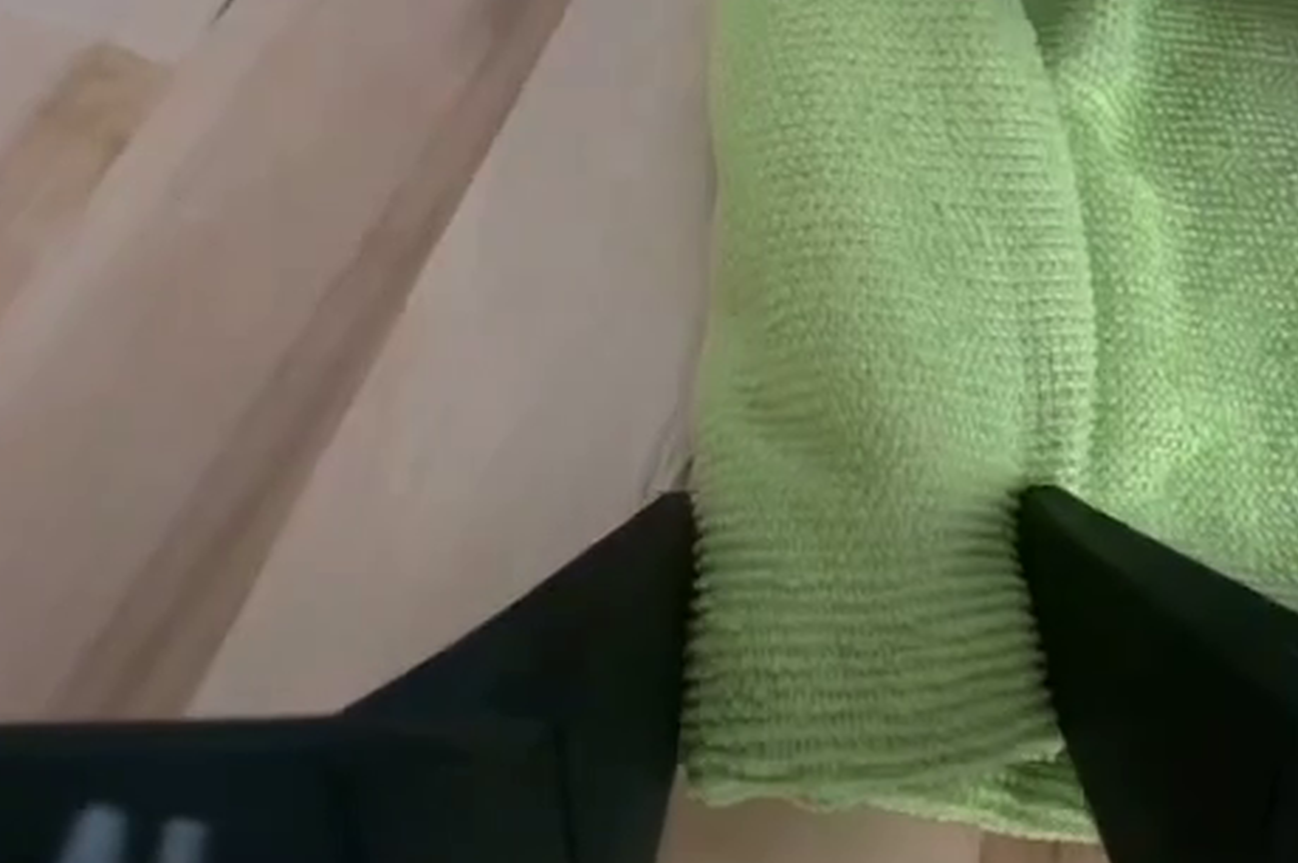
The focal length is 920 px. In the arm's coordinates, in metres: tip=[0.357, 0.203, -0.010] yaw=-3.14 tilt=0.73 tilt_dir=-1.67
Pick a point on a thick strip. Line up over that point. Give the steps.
Thick strip: at (884, 370)
Where the gripper would land: (859, 528)
Gap right in the image ~ 0.003 m
Gap up in the image ~ 0.019 m
Image right, in the arm's axes = (cos(yaw), sin(yaw)) = (cos(-3.14), sin(-3.14)) = (-1.000, -0.002)
Image up, in the arm's axes = (-sin(yaw), cos(yaw)) = (0.002, -1.000)
Move = gap right * image right + gap up * image up = 0.003 * (-1.000, -0.002) + 0.019 * (0.002, -1.000) = (-0.003, -0.019) m
Target = tip + move = (0.357, 0.203) + (-0.003, -0.019) = (0.354, 0.184) m
Length of the move = sqrt((-0.003)**2 + (-0.019)**2) = 0.019 m
Lined up already (within 0.02 m)? 0.019 < 0.02, so yes
